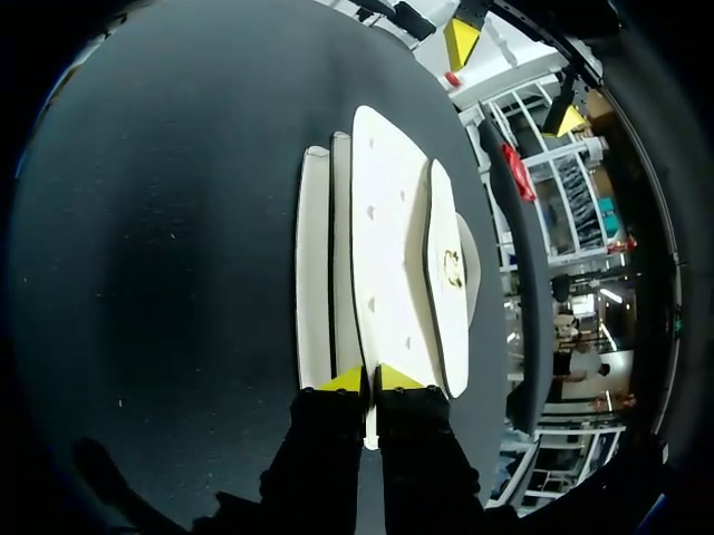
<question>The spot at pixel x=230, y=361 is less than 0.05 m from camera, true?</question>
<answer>Nope</answer>
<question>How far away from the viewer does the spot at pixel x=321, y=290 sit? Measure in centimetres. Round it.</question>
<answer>Roughly 14 cm</answer>
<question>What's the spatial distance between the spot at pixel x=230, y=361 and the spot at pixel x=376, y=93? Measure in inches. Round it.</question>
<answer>Roughly 13 in</answer>
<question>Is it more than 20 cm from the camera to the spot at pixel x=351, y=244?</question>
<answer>Nope</answer>
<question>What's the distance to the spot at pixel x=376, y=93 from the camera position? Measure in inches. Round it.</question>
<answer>Roughly 10 in</answer>
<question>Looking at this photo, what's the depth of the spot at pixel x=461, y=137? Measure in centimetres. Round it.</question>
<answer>Roughly 42 cm</answer>
